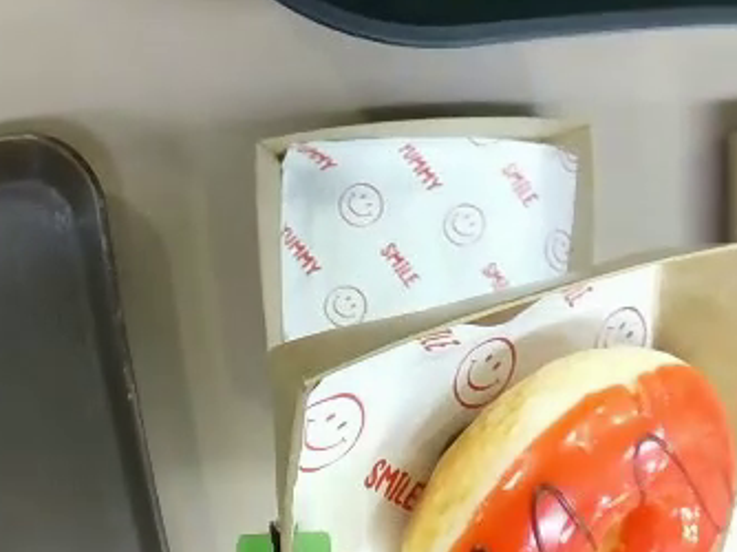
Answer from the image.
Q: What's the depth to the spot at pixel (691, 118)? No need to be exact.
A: Approximately 345 millimetres
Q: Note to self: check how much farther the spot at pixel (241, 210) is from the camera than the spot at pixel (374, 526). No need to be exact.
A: Approximately 167 millimetres
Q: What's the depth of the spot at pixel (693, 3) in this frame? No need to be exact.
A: Approximately 324 millimetres
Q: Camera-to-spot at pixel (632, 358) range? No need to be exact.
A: Approximately 165 millimetres
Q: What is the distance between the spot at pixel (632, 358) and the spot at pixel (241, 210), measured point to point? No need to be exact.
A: Approximately 201 millimetres
